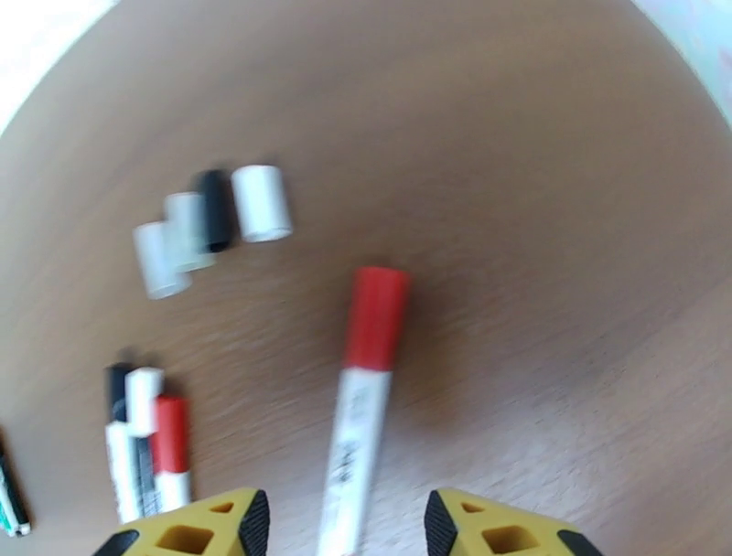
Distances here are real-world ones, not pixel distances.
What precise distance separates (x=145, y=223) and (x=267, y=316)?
94 millimetres

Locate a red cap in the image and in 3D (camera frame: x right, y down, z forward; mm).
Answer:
[374, 318], at (7, 4, 143)

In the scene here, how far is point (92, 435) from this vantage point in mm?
192

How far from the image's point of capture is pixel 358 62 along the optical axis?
0.536 feet

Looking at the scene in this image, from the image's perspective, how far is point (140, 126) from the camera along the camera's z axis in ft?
0.635

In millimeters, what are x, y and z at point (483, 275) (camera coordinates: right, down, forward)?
(50, -13, 147)

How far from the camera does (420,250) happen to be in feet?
0.502

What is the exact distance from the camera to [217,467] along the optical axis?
0.169 meters

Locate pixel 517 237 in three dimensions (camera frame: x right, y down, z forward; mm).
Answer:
(65, -28, 145)

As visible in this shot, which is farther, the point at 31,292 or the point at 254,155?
the point at 31,292

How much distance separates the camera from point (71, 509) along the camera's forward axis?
0.201 metres

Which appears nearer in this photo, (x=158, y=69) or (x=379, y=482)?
(x=379, y=482)

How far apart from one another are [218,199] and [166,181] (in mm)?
50

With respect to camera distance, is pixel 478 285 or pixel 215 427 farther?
pixel 215 427

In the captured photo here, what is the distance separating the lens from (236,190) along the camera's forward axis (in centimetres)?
17.3

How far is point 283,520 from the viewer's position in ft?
0.527

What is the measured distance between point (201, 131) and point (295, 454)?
0.564ft

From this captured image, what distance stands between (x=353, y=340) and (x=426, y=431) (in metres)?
0.048
